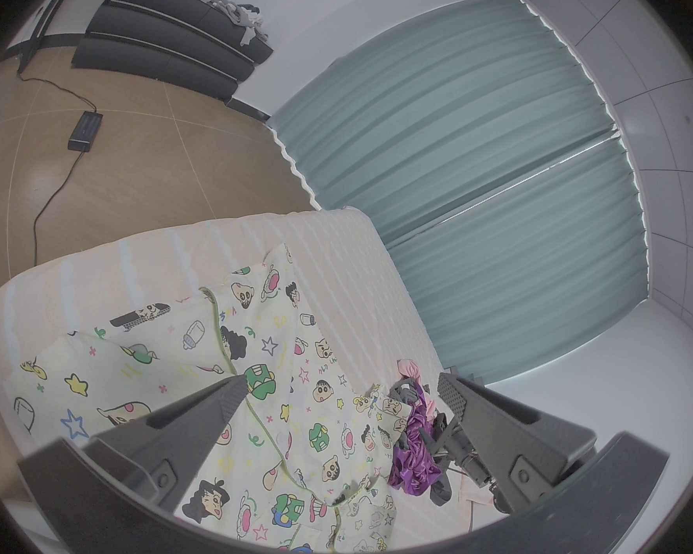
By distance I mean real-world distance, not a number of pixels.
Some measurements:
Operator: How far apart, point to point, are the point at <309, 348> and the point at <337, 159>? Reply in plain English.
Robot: The direct distance between the point at <309, 348> and the point at <337, 159> works out to 63.5 in.
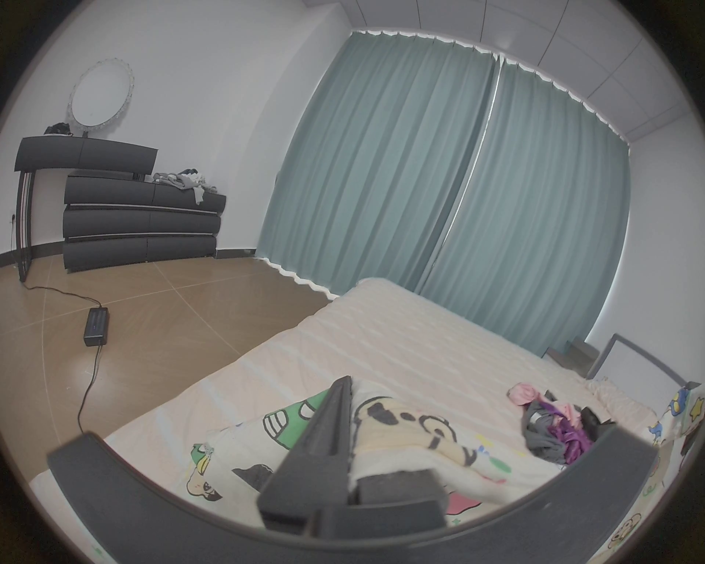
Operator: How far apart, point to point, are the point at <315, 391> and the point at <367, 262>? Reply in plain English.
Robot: The direct distance between the point at <315, 391> and the point at <367, 262> works out to 53.0 in.
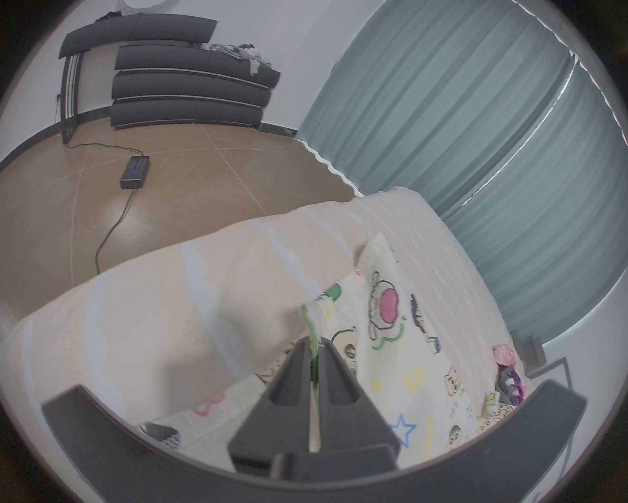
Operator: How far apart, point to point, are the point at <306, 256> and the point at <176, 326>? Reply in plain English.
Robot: The direct distance between the point at <306, 256> and the point at <176, 326> works out to 4.6 in.
